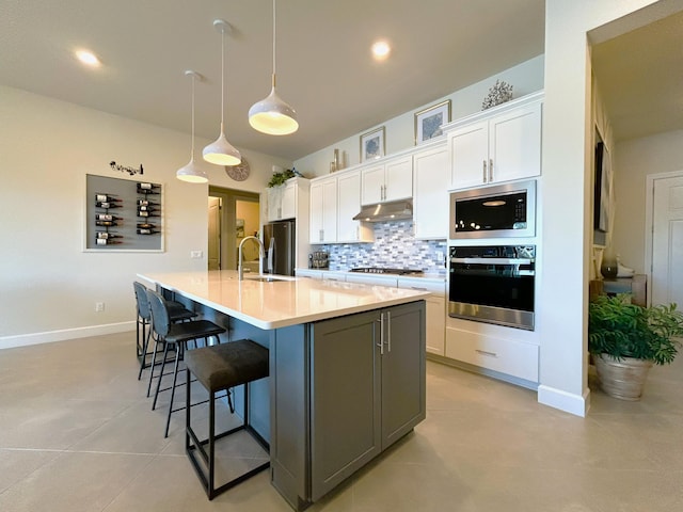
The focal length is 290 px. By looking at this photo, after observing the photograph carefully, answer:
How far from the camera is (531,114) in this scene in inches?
91.6

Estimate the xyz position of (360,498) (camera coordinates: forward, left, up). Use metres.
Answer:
(1.31, -0.08, -1.09)

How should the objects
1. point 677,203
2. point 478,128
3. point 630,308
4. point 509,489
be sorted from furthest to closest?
1. point 677,203
2. point 478,128
3. point 630,308
4. point 509,489

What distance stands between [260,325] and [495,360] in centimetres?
230

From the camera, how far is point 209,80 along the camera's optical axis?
3.11 meters

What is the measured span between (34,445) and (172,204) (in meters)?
3.43

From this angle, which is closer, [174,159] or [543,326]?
[543,326]

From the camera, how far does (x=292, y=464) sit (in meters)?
1.26

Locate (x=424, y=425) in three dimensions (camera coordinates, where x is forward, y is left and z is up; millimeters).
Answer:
(1890, -535, -1094)

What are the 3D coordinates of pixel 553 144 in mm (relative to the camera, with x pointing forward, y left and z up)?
(2090, -1516, 798)

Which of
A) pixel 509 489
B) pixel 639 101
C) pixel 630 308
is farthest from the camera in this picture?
pixel 639 101

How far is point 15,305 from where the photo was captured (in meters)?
3.40

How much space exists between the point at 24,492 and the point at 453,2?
3.82 metres

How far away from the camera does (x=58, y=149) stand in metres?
3.61

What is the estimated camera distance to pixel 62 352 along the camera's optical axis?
10.5ft

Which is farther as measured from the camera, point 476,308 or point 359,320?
point 476,308

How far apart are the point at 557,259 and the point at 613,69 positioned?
6.98ft

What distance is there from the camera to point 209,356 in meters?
1.52

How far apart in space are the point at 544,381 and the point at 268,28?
3503mm

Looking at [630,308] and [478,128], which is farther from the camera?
[478,128]

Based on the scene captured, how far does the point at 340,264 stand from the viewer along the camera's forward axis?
4.95 meters

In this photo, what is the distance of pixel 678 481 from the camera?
4.63ft

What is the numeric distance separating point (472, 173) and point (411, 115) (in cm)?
158
